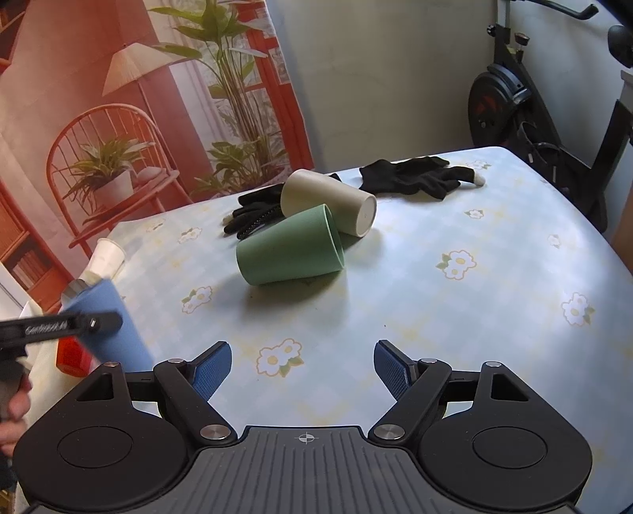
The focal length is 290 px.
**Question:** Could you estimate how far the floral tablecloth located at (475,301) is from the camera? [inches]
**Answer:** 10.1 inches

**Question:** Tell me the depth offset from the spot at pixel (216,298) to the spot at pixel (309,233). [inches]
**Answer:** -2.6 inches

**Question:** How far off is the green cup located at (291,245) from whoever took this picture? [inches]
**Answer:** 11.6 inches

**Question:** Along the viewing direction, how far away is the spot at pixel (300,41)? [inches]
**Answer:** 38.2 inches

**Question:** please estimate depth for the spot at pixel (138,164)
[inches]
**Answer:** 31.6 inches

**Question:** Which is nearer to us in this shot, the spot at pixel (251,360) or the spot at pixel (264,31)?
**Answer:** the spot at pixel (251,360)

